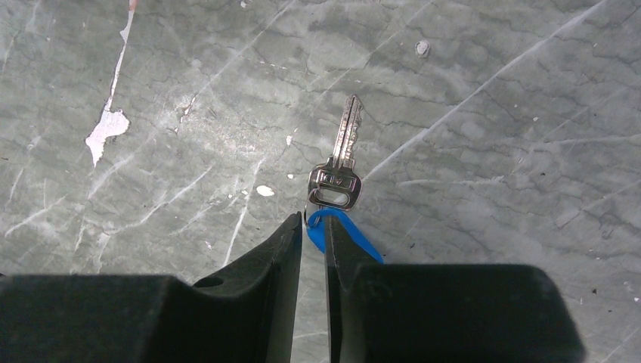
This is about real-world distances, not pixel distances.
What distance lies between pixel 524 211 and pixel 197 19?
0.167 metres

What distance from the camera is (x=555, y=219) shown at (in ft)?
0.492

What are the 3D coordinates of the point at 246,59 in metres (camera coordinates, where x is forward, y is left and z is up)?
(0.140, 0.035, 0.052)

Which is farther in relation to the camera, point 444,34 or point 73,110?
point 73,110

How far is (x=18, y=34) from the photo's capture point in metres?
0.147

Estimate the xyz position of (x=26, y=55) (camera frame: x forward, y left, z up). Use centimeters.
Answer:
(15.0, 13.9, 5.7)

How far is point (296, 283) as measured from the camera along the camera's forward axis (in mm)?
128

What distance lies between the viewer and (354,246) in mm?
101

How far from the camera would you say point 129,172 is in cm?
16.5

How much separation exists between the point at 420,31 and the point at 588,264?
13.5 centimetres

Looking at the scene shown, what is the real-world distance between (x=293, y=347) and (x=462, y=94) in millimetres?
165

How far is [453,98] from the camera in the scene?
13.7 centimetres

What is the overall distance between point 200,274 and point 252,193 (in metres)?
0.061

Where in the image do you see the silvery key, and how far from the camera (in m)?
[342,160], 0.151 m

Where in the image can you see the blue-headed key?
(361, 243)

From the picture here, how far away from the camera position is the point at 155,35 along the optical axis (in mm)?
141

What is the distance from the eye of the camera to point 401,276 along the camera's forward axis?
3.4cm

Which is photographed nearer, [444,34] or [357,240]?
[444,34]
